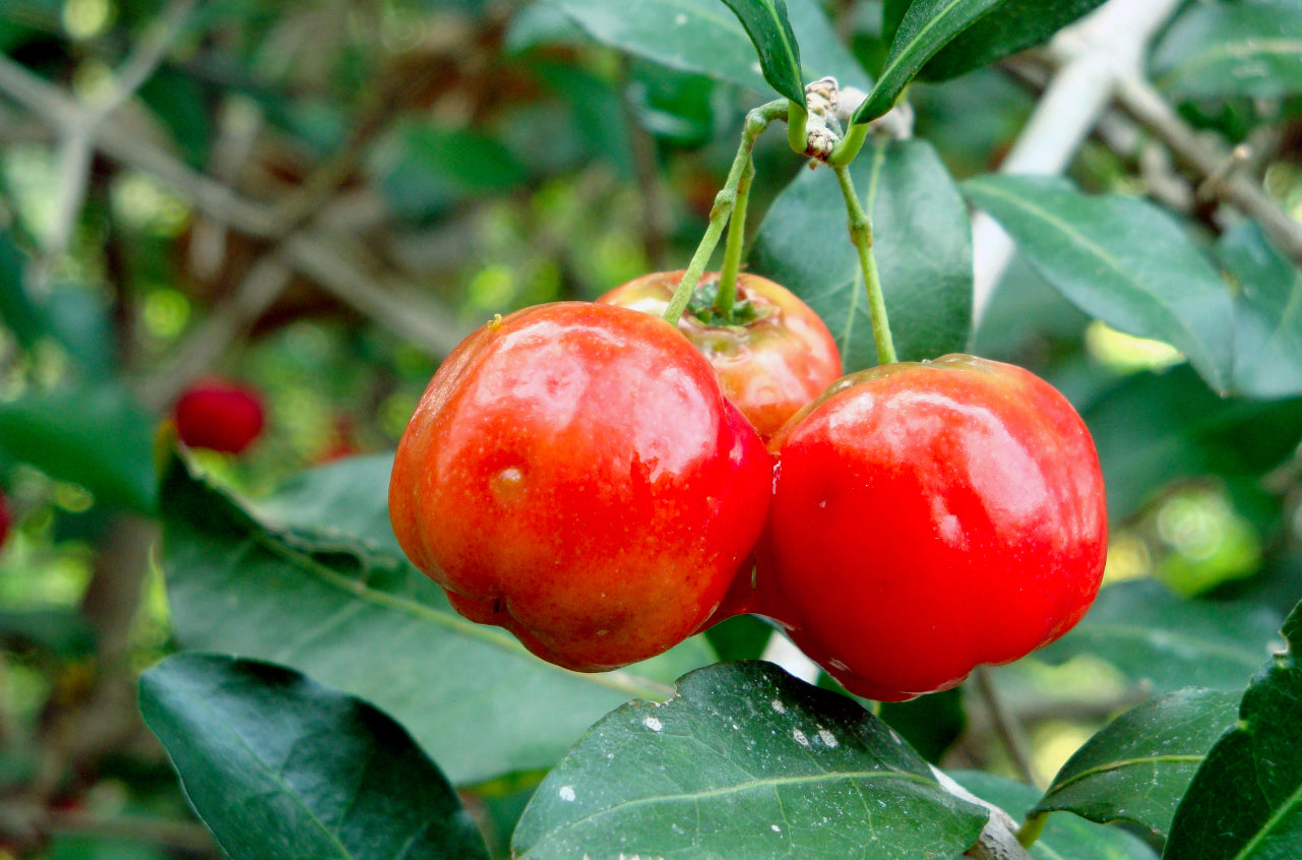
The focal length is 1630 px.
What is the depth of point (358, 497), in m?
0.141
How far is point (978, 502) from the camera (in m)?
0.089
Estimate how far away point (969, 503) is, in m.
0.089
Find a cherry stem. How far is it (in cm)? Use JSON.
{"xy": [723, 203], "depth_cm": 9.5}
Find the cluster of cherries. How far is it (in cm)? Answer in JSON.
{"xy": [749, 491], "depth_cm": 9.1}
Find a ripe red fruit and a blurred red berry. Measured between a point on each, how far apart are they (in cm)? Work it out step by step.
Ripe red fruit: pixel (579, 482), depth ≈ 8.5 cm
Blurred red berry: pixel (219, 416), depth ≈ 32.2 cm
Gap across the image ≈ 8.2 cm
Depth gap = 32.2 - 8.5 = 23.7 cm
Distance = sqrt(gap across the image^2 + depth gap^2) = sqrt(8.2^2 + 23.7^2) = 25.1 cm
